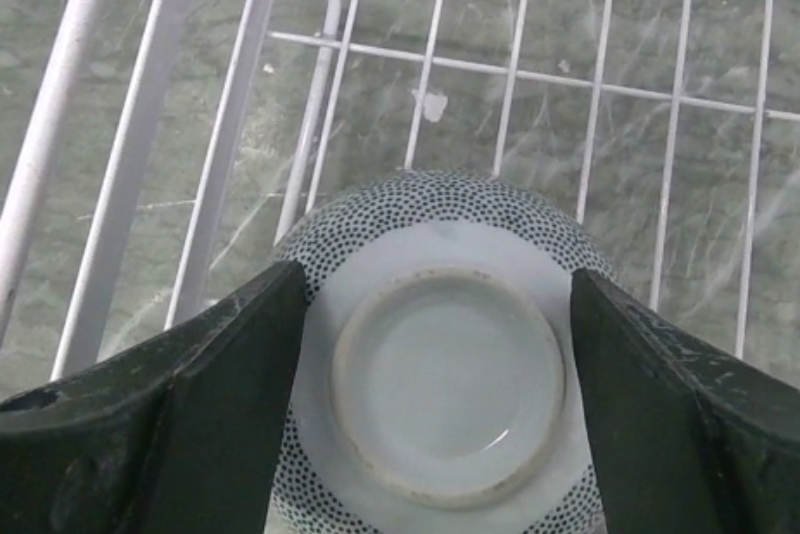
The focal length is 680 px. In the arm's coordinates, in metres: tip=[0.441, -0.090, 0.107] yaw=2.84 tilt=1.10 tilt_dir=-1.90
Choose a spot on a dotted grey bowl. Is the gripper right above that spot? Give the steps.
Dotted grey bowl: pixel (405, 199)
Going straight down, the gripper lands at: (449, 284)
Gap right in the picture ≈ -0.010 m
Gap up in the picture ≈ 0.020 m
Picture right, in the arm's axes = (cos(yaw), sin(yaw)) = (cos(2.84), sin(2.84)) = (-0.955, 0.297)
Picture up, in the arm's axes = (-sin(yaw), cos(yaw)) = (-0.297, -0.955)
Move = gap right * picture right + gap up * picture up = -0.010 * (-0.955, 0.297) + 0.020 * (-0.297, -0.955) = (0.004, -0.022) m
Goal = tip + move = (0.441, -0.090) + (0.004, -0.022) = (0.445, -0.112) m
Length of the move = sqrt(0.004^2 + (-0.022)^2) = 0.022 m
Lined up (within 0.02 m)? 0.022 >= 0.02, so no
